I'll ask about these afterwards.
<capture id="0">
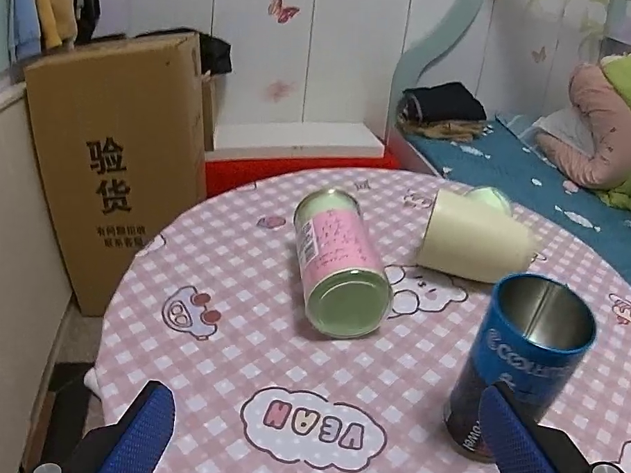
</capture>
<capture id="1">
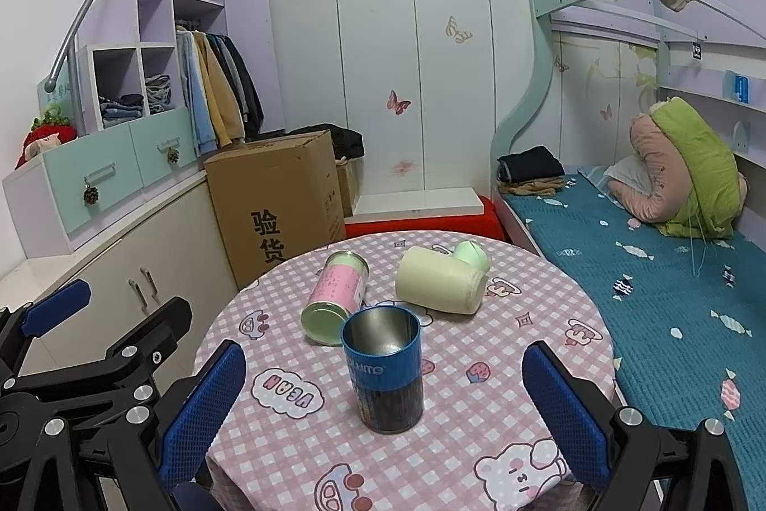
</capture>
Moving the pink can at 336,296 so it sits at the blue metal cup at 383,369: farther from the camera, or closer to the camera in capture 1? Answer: closer
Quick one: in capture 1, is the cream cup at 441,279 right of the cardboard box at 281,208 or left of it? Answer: right
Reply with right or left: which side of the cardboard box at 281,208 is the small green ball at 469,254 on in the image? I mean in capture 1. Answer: right
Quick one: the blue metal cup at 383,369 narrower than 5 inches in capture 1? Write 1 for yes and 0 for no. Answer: 1
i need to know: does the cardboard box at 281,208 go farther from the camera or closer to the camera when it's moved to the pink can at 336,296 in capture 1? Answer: closer
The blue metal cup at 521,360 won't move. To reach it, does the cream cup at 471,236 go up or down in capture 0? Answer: down
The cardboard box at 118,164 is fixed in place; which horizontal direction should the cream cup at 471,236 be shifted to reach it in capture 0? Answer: left
